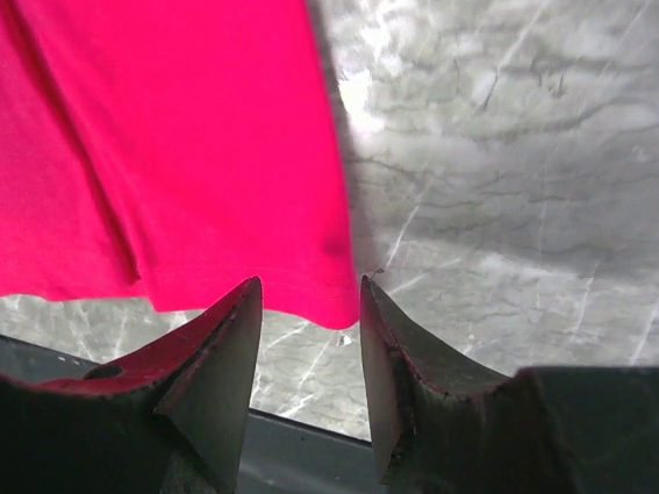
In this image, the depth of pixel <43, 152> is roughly 8.0 inches.
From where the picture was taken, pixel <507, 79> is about 5.3 inches away.
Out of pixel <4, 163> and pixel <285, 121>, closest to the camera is pixel <285, 121>.
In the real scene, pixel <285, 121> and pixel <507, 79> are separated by 2.9 inches, point to point.
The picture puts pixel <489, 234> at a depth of 6.5 inches.
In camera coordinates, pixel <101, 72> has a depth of 6.6 inches.
